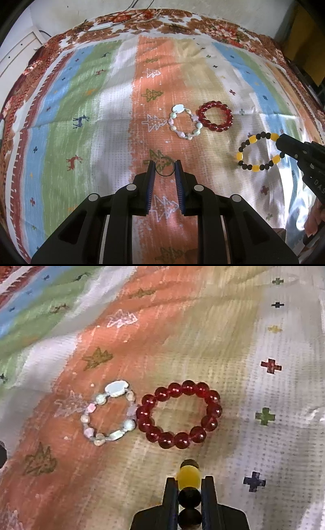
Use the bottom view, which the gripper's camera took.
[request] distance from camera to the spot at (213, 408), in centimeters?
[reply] 23.5 cm
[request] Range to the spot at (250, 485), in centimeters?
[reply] 19.3 cm
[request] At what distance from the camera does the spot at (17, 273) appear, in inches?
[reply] 24.6 in
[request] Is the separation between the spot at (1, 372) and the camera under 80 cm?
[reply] yes
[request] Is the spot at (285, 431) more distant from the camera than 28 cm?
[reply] no
